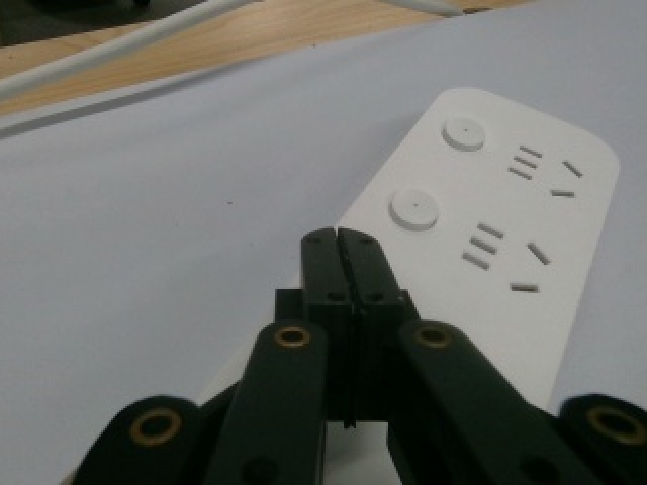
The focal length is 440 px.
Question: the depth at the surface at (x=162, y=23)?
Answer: 18.5 cm.

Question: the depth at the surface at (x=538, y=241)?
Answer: 13.2 cm.

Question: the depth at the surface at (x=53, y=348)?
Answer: 12.9 cm.

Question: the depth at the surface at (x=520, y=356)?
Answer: 11.0 cm.

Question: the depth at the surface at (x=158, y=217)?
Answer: 16.1 cm.

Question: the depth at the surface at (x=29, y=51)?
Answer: 24.6 cm.

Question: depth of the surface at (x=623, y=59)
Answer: 25.9 cm.

